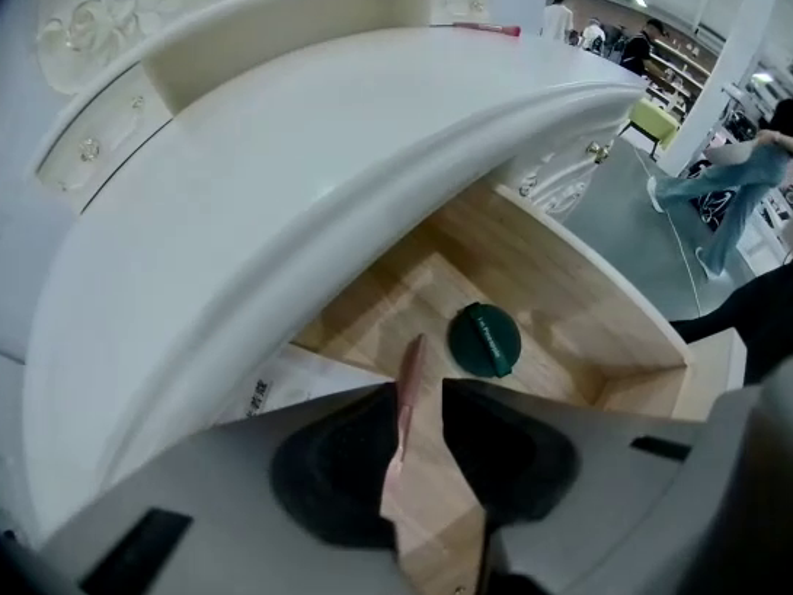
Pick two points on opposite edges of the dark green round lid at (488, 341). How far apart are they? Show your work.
Physical span ≈ 5.6 cm
Edges: (446, 331), (520, 349)
Span in pixels = √((520 - 446)² + (349 - 331)²) = 76 px
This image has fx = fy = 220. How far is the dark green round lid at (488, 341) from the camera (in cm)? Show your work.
Distance = focal length × physical span / span in pixels = 220 × 5.6 / 76 = 16.2 cm
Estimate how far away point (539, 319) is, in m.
0.16
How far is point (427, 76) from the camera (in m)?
0.08
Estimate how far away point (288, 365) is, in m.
0.15
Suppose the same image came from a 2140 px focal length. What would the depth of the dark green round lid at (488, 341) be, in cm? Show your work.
Distance = focal length × physical span / span in pixels = 2140 × 5.6 / 76 = 157.7 cm
